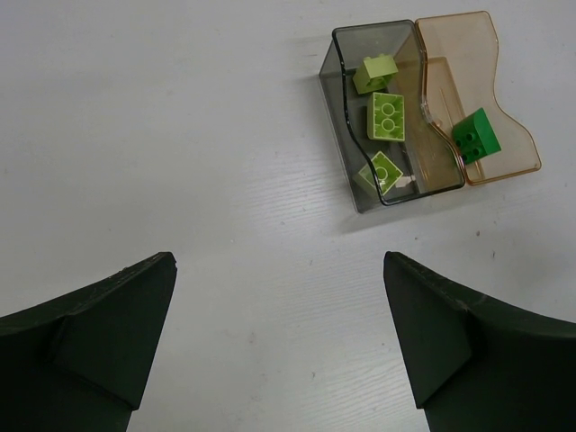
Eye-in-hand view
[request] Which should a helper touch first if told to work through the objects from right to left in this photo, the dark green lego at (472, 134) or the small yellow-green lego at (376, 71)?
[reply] the dark green lego
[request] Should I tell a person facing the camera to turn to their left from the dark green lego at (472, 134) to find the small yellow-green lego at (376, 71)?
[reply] no
